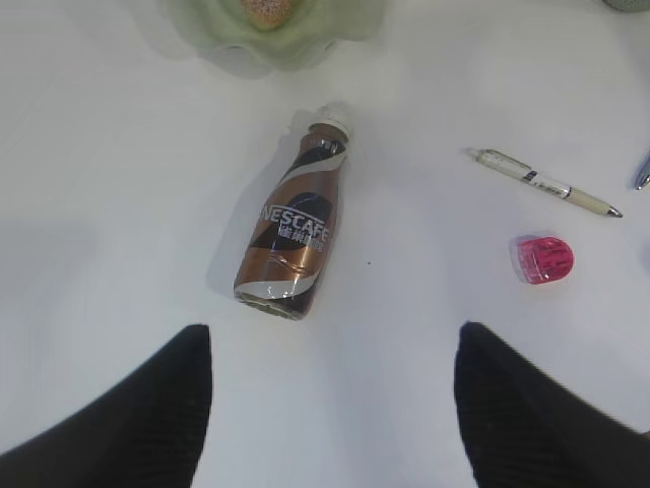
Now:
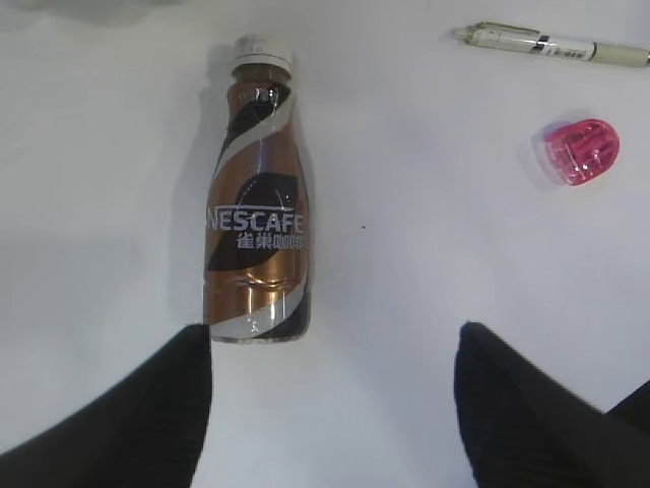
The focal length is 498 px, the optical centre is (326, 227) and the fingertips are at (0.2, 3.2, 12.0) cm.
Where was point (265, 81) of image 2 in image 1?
[330, 137]
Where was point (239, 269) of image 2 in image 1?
[274, 249]
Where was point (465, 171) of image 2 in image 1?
[454, 249]
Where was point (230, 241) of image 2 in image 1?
[274, 229]
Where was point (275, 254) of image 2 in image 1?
[303, 248]
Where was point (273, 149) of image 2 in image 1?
[323, 181]
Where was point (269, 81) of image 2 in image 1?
[333, 138]
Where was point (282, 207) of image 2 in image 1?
[317, 219]
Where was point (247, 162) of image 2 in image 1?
[303, 183]
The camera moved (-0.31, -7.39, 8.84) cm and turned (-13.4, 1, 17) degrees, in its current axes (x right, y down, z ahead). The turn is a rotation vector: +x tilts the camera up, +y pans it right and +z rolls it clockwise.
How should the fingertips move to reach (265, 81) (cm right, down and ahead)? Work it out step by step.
In image 1: (330, 137)
Lens distortion: small
Corrected for the turn = (330, 137) rotated by (13.4, -1, -17) degrees = (275, 15)
Disparity in y = 15 - 81 = -66 px
Pixels from centre = 15 - 227 = -212 px
Depth = (focal length * move down - pixels from centre * move ahead) / disparity = (498 * (-7.39) - (-212) * 8.84) / (-66) = (-3680.22 - (-1874.08)) / (-66) = -1806.14 / (-66) = 27.4 cm
Right of the camera = (x - centre x) * depth / focal length = (265 - 326) * 27.4 / 498 = -3.4 cm
Down from the camera = (y - centre y) * depth / focal length = (81 - 227) * 27.4 / 498 = -8.0 cm
From the fingertips = (right, down, depth) - fingertips = (-3.4, -8.0, 27.4) - (0.2, 3.2, 12.0) = (-3.6, -11.2, 15.4) cm
Between the fingers? no
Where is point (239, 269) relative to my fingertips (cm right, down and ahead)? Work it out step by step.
In image 1: (274, 249)
Lens distortion: small
Corrected for the turn = (274, 249) rotated by (13.4, -1, -17) degrees = (256, 149)
Disparity in y = 149 - 269 = -120 px
Pixels from centre = 149 - 227 = -78 px
Depth = (focal length * move down - pixels from centre * move ahead) / disparity = (498 * (-7.39) - (-78) * 8.84) / (-120) = (-3680.22 - (-689.52)) / (-120) = -2990.7 / (-120) = 24.9 cm
Right of the camera = (x - centre x) * depth / focal length = (239 - 326) * 24.9 / 498 = -4.3 cm
Down from the camera = (y - centre y) * depth / focal length = (269 - 227) * 24.9 / 498 = 2.1 cm
From the fingertips = (right, down, depth) - fingertips = (-4.3, 2.1, 24.9) - (0.2, 3.2, 12.0) = (-4.5, -1.1, 12.9) cm
Between the fingers? no
